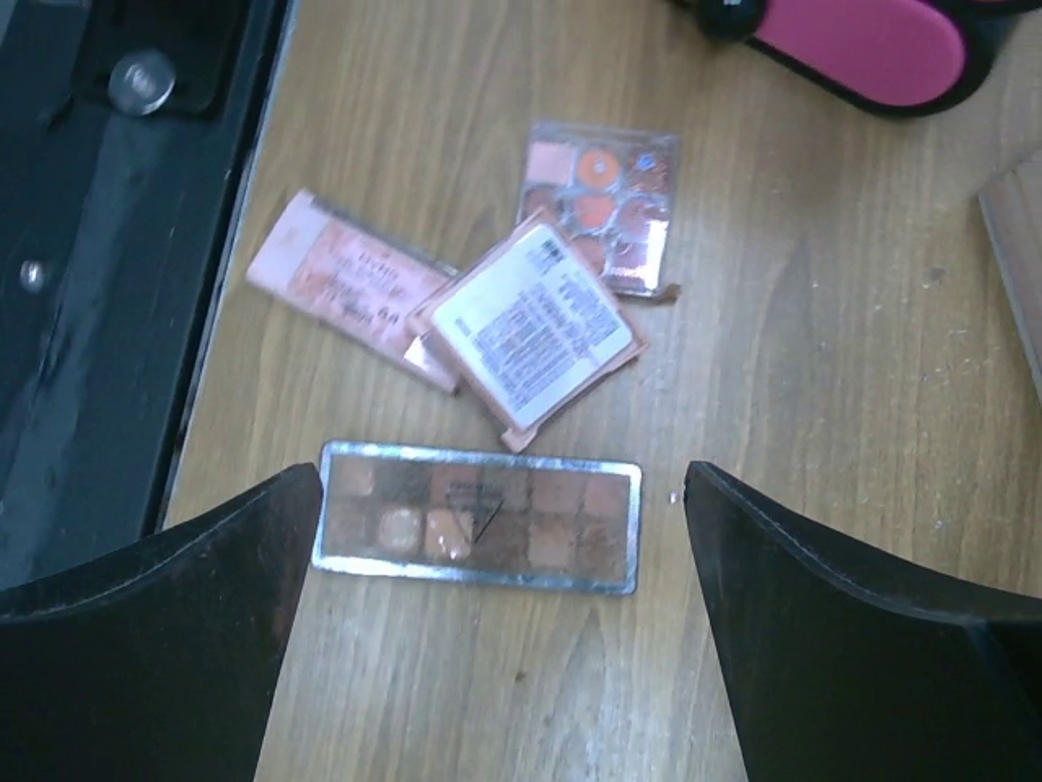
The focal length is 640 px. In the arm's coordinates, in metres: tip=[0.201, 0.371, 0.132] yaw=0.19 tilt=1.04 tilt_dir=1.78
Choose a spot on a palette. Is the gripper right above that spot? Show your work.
Palette: pixel (435, 514)
Going straight down, the gripper lands at: (519, 489)
Gap right in the image ≈ -0.033 m
Gap up in the image ≈ -0.009 m
Image right, in the arm's axes = (cos(yaw), sin(yaw)) = (cos(0.19), sin(0.19)) = (0.982, 0.189)
Image up, in the arm's axes = (-sin(yaw), cos(yaw)) = (-0.189, 0.982)
Move = gap right × image right + gap up × image up = -0.033 × (0.982, 0.189) + (-0.009) × (-0.189, 0.982) = (-0.031, -0.015) m
Goal = tip + move = (0.201, 0.371) + (-0.031, -0.015) = (0.170, 0.356) m
Length of the move = √((-0.031)² + (-0.015)²) = 0.034 m
Lined up (within 0.02 m)? 0.034 ≥ 0.02, so no
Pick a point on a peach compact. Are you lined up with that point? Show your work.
Peach compact: pixel (345, 276)
Going straight down, the gripper lands at: (519, 489)
Gap right in the image ≈ -0.072 m
Gap up in the image ≈ 0.090 m
Image right, in the arm's axes = (cos(yaw), sin(yaw)) = (cos(0.19), sin(0.19)) = (0.982, 0.189)
Image up, in the arm's axes = (-sin(yaw), cos(yaw)) = (-0.189, 0.982)
Move = gap right × image right + gap up × image up = -0.072 × (0.982, 0.189) + 0.090 × (-0.189, 0.982) = (-0.088, 0.075) m
Goal = tip + move = (0.201, 0.371) + (-0.088, 0.075) = (0.113, 0.446) m
Length of the move = √((-0.088)² + 0.075²) = 0.116 m
Lined up (within 0.02 m)? 0.116 ≥ 0.02, so no
